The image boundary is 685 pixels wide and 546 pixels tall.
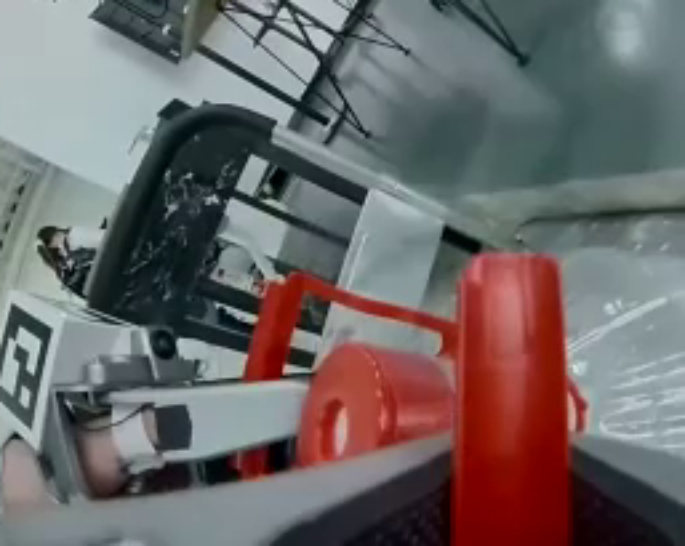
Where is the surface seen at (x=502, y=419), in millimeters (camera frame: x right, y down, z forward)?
(29, 29, 72)

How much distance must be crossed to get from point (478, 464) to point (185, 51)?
63.51 inches

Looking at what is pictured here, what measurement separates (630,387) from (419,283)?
37.4 cm

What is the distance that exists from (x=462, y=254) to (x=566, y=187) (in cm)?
44.8

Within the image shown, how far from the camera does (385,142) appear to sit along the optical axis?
4.571ft

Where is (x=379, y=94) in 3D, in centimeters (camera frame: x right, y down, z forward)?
(12.4, -77.5, 170.0)

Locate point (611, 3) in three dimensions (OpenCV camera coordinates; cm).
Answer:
(50.0, -56.2, 58.3)

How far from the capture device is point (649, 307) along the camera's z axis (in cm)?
47.9

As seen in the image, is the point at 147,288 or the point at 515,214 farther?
the point at 147,288

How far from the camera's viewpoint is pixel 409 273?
0.66 m

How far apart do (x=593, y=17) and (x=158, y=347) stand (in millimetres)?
912

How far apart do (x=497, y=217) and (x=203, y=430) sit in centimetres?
78.0

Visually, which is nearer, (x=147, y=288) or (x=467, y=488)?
(x=467, y=488)

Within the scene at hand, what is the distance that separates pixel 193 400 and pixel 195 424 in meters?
0.01

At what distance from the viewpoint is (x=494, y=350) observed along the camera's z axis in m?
0.07

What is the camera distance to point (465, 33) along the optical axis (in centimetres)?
116.1

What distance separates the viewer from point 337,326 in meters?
0.62

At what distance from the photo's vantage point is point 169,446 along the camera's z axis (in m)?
0.19

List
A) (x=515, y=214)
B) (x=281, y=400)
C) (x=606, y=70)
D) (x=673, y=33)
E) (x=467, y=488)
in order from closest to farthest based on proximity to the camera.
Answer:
1. (x=467, y=488)
2. (x=281, y=400)
3. (x=673, y=33)
4. (x=606, y=70)
5. (x=515, y=214)

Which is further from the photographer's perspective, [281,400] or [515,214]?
[515,214]

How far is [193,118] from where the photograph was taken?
0.57 m

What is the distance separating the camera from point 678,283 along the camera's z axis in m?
0.44

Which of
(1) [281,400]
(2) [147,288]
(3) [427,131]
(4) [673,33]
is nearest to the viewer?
(1) [281,400]
